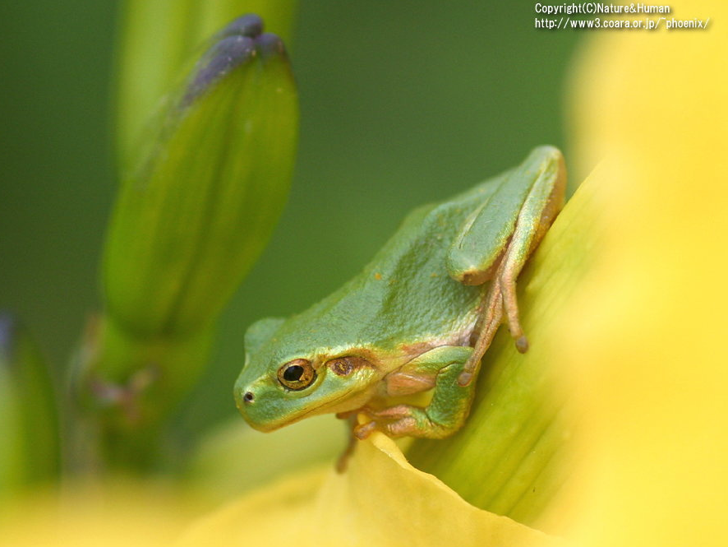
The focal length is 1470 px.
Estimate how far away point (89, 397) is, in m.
0.12
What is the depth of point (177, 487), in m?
0.13
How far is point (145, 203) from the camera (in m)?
0.11
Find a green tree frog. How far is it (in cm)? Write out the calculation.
Location: (408, 316)
Edge pixels: (260, 429), (564, 187)
Apparent size = √((564 − 260)² + (429 − 187)²) = 389 px
True size ≈ 3.2 cm
Depth = focal length × true size / apparent size = 1470 × 3.2 / 389 = 12.1 cm
